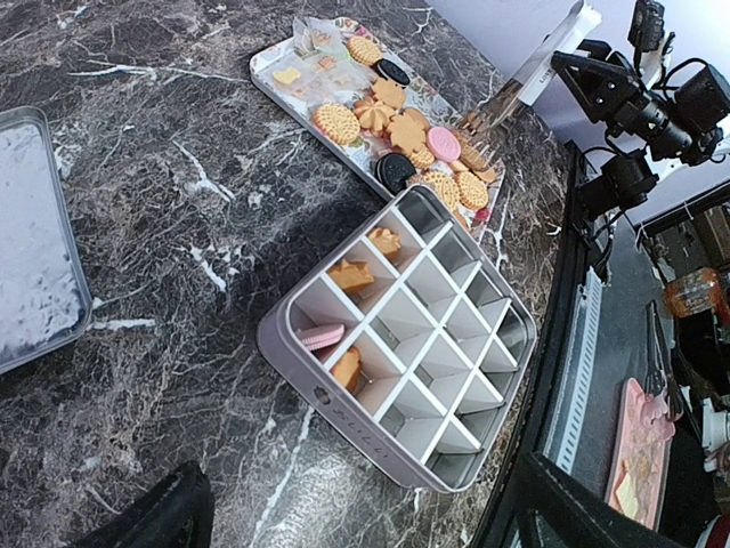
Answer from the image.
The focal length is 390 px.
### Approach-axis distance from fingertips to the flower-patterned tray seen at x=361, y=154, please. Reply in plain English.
The along-axis distance from the fingertips to the flower-patterned tray seen at x=361, y=154 works out to 12.6 in.

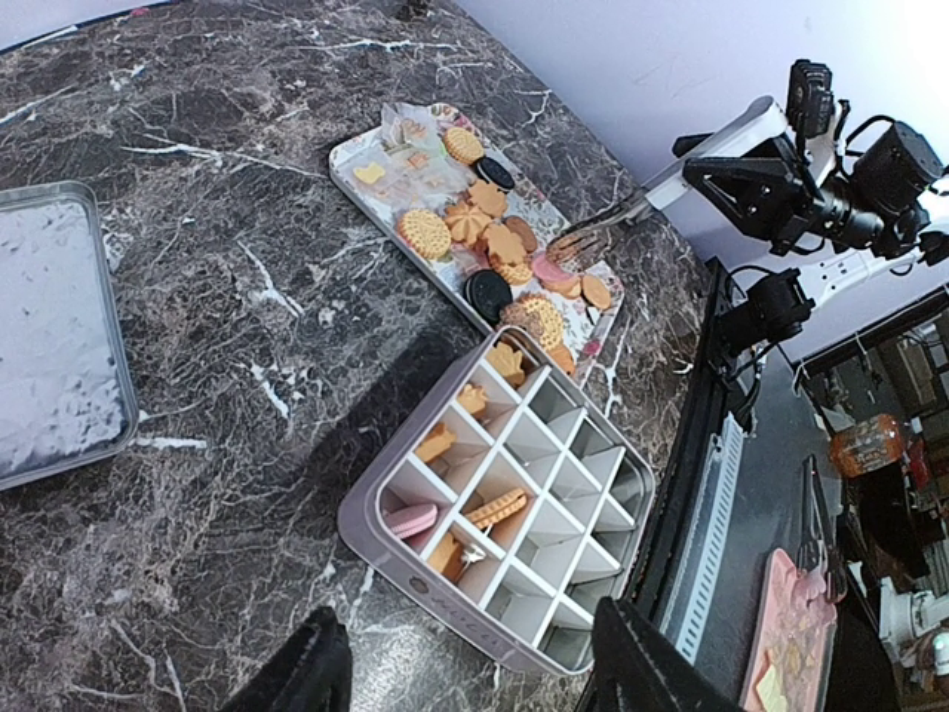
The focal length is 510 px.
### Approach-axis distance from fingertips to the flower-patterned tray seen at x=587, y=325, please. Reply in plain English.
The along-axis distance from the fingertips to the flower-patterned tray seen at x=587, y=325 works out to 16.2 in.

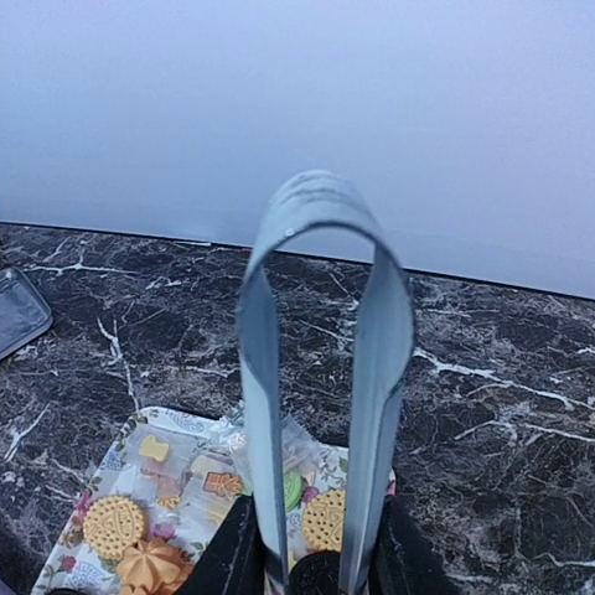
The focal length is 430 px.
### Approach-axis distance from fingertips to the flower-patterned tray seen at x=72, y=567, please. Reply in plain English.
The along-axis distance from the fingertips to the flower-patterned tray seen at x=72, y=567 works out to 2.1 in.

